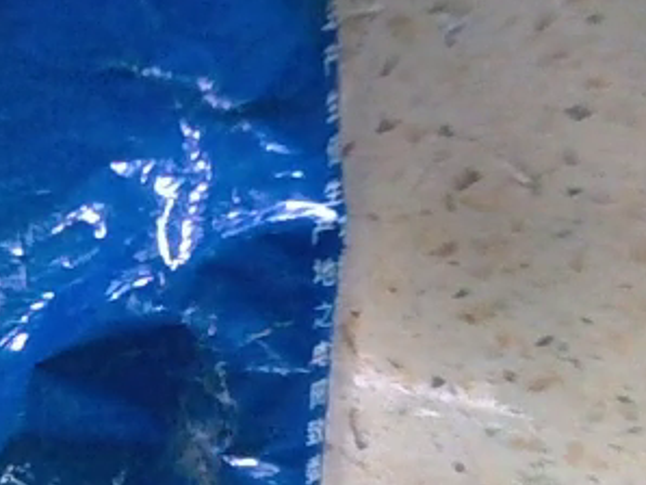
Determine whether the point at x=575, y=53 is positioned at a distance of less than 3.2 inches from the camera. No.
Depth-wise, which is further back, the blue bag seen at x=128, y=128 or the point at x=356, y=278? The point at x=356, y=278.
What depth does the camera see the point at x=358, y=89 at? About 4.4 inches.
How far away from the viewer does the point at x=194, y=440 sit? About 4.1 inches.
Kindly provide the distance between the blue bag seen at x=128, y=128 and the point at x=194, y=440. About 1.7 inches.
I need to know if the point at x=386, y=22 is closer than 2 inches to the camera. No.
